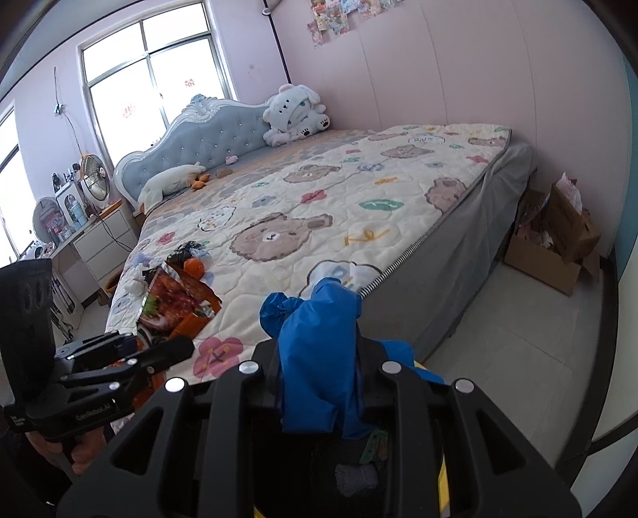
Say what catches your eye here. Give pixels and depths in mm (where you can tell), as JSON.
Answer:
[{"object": "white plush toy", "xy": [295, 116], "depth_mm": 2031}, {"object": "blue glove", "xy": [319, 319], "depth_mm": 94}, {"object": "bed", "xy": [459, 247], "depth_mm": 460}, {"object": "open cardboard box", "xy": [554, 247]}, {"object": "wrapper", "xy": [176, 299], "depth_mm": 152}]

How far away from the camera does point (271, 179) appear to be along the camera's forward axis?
3.276ft

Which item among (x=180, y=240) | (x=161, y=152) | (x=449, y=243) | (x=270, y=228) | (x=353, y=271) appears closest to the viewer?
(x=353, y=271)

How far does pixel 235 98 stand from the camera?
6.718ft

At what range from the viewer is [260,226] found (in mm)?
599

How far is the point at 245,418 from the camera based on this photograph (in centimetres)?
5.9

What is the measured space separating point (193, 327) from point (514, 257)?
4.308 feet

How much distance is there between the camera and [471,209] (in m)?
0.483

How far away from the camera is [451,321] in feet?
2.018

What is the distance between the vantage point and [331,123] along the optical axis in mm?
2146

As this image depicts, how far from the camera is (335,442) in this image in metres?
0.362

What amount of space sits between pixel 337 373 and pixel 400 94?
186.4 cm

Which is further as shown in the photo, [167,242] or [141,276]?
[167,242]

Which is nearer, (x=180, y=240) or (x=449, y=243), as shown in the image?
(x=449, y=243)

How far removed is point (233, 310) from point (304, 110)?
2222 mm

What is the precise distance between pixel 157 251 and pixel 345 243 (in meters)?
0.606

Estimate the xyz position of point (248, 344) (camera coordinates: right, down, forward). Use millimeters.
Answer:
(-100, 119, 314)

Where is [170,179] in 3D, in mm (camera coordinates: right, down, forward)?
(-1215, -640, 1647)
